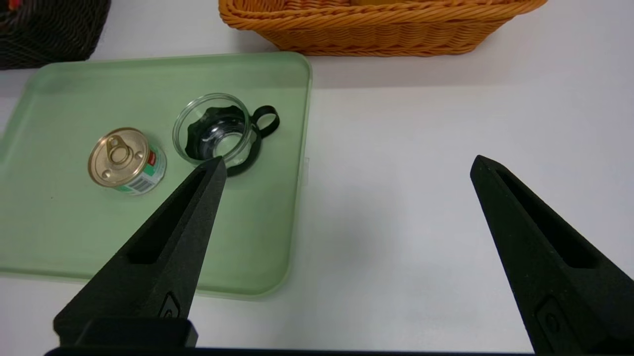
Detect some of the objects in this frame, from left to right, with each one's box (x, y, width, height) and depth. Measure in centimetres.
green tray: [0, 52, 312, 245], 34.6 cm
black wicker basket: [0, 0, 110, 70], 36.2 cm
small tin can: [88, 128, 78, 67], 32.0 cm
clear glass cup: [172, 93, 80, 74], 33.2 cm
orange wicker basket: [219, 0, 328, 56], 29.7 cm

